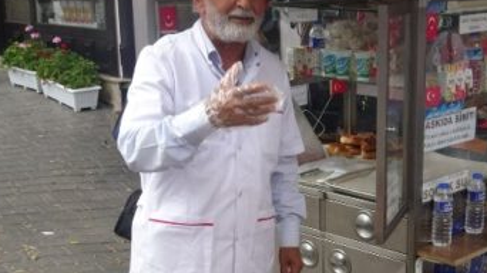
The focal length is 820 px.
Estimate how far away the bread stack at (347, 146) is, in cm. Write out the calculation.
Opposite edges: (324, 146), (376, 146)
True size ≈ 25.4 cm
Size in the image = 376 - 324 = 52 px
Depth = focal length * true size / size in the image = 820 * 25.4 / 52 = 400.5 cm
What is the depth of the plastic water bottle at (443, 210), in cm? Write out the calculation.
Opposite edges: (444, 181), (441, 247)
True size ≈ 27.8 cm
Size in the image = sqrt((444 - 441)^2 + (247 - 181)^2) = 66 px
Depth = focal length * true size / size in the image = 820 * 27.8 / 66 = 345.4 cm
